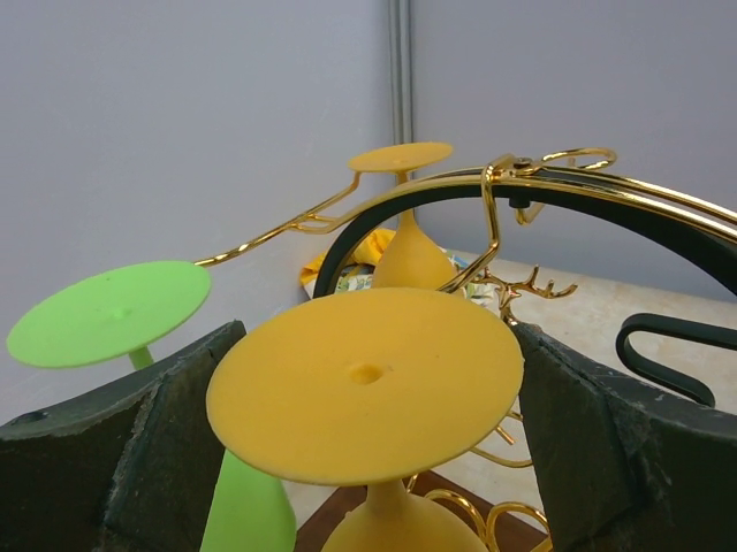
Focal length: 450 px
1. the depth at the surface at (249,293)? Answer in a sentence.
It's 60.7cm away.
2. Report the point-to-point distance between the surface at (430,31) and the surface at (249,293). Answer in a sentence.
They're about 51.1cm apart.
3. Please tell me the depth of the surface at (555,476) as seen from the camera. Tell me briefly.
Maybe 11.0cm.
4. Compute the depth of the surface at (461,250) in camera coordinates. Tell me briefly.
86.2cm from the camera.
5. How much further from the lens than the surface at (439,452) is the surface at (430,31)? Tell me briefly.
Roughly 64.8cm farther from the camera.
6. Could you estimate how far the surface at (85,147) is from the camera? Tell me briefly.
40.8cm.
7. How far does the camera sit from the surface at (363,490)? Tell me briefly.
Somewhere near 36.5cm.
